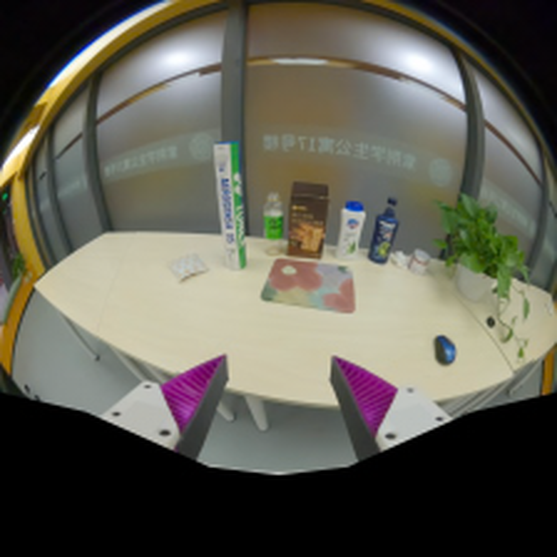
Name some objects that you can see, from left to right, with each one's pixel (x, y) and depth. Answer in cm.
white tissue packet: [187, 267]; 66.0 cm
long green white box: [230, 197]; 53.3 cm
white bottle: [272, 210]; 65.2 cm
brown box: [309, 202]; 61.4 cm
floral mouse pad: [329, 287]; 61.9 cm
white bottle: [351, 217]; 63.4 cm
dark blue pump bottle: [386, 225]; 62.6 cm
white tissue packet: [401, 259]; 70.2 cm
small white cup: [418, 262]; 64.8 cm
blue computer mouse: [446, 351]; 38.1 cm

